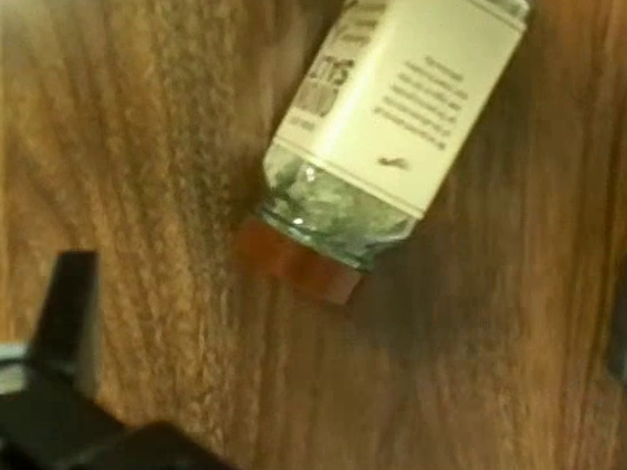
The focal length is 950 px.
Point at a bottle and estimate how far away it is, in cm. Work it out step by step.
Location: (429, 24)
Edges: (304, 79), (452, 161)
Size in pixels = sqrt((452 - 304)^2 + (161 - 79)^2) = 169 px
True size: about 5.1 cm
Distance = focal length * true size / size in pixels = 950 * 5.1 / 169 = 28.7 cm
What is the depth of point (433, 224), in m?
0.331
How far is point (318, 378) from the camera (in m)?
0.335
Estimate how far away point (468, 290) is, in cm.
33.9
